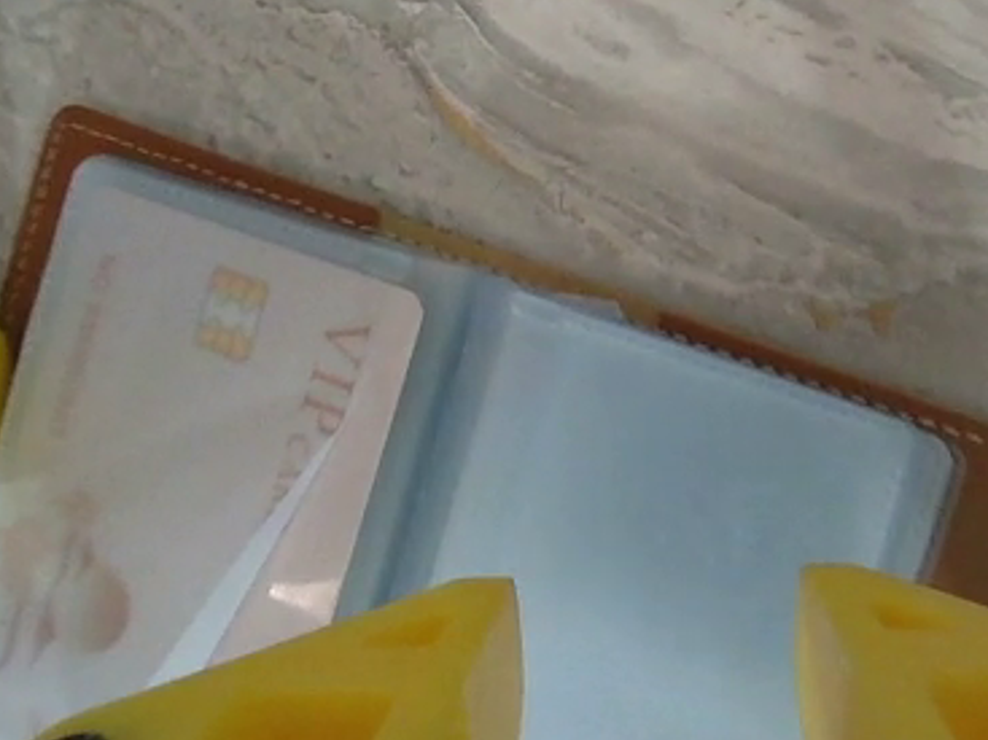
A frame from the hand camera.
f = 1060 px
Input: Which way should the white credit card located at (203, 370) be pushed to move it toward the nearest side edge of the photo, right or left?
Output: left
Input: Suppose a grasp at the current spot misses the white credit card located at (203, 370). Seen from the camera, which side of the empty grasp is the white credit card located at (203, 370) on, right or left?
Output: left
